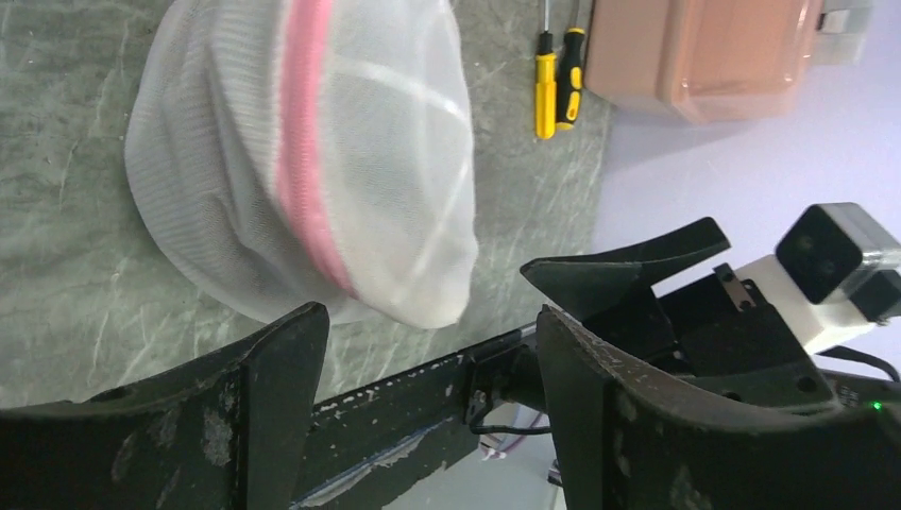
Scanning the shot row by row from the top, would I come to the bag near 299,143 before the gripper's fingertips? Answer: Yes.
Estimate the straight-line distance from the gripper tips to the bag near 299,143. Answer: That's about 6.5 cm.
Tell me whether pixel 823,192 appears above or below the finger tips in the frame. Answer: In the frame, pixel 823,192 is above the finger tips.
